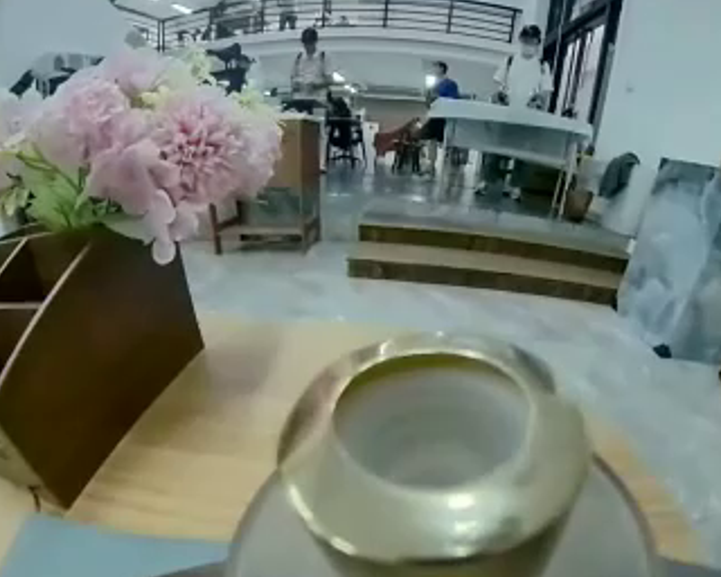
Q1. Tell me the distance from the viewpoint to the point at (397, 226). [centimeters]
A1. ~185.8 cm

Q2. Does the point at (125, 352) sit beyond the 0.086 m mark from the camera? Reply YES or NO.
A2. YES

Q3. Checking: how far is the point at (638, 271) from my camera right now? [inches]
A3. ~49.8 in

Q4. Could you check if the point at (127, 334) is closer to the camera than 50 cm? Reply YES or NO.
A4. YES

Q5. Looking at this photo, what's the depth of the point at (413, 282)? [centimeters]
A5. ~160.1 cm

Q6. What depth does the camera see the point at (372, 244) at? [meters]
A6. ~1.825 m

